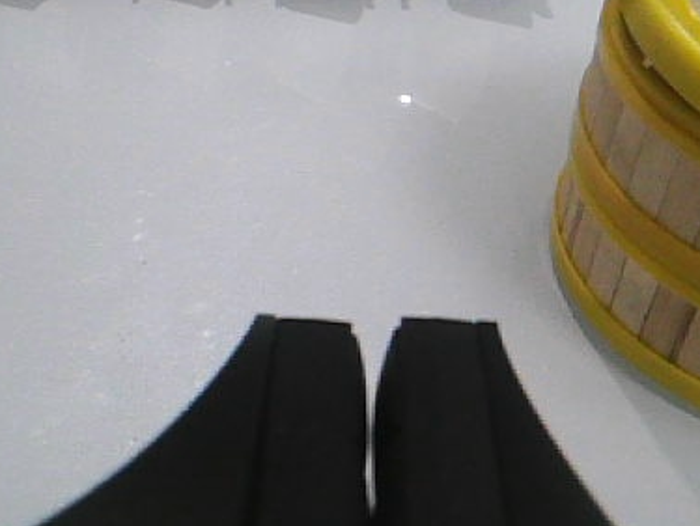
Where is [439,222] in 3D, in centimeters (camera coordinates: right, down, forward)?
(4.7, -2.1, 47.4)

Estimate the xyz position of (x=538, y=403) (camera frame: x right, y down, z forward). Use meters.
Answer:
(0.081, 0.060, 0.398)

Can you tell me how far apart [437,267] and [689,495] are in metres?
0.151

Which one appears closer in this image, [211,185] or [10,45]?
[211,185]

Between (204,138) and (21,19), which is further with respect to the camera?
(21,19)

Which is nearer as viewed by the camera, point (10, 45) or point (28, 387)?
point (28, 387)

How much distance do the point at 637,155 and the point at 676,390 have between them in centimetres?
10.7

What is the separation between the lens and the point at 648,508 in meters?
0.368

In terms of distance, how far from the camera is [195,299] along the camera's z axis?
0.433 m

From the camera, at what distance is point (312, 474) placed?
0.084 meters

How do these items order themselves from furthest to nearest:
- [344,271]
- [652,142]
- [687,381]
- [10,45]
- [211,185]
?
[10,45]
[211,185]
[344,271]
[687,381]
[652,142]

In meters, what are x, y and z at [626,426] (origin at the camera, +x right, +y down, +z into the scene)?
(0.117, 0.069, 0.393)

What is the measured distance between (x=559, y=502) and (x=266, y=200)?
0.408 metres

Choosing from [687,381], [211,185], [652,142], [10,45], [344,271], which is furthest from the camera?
[10,45]

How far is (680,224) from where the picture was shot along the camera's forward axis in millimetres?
354

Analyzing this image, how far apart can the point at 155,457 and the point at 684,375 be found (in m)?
0.348

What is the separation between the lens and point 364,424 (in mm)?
93

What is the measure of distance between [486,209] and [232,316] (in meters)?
0.148

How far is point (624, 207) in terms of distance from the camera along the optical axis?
1.239 ft

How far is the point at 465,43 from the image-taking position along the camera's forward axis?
59.3 cm

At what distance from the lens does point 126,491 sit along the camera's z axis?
0.078 metres

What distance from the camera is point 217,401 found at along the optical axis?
0.094 meters

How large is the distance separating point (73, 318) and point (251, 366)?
0.341 metres
